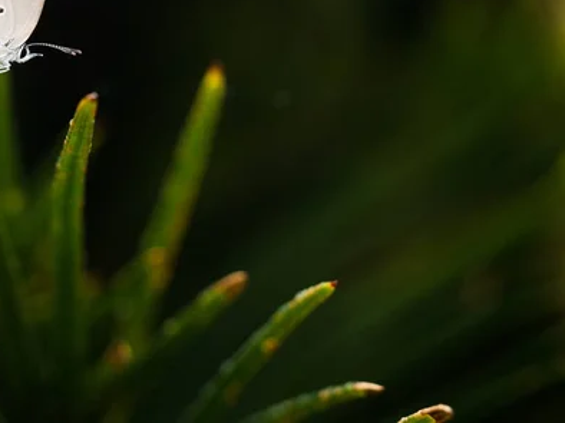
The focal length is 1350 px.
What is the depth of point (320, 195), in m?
0.177
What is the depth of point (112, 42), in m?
0.185
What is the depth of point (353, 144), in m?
0.184
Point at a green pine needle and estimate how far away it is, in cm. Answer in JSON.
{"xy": [70, 251], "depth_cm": 12.4}
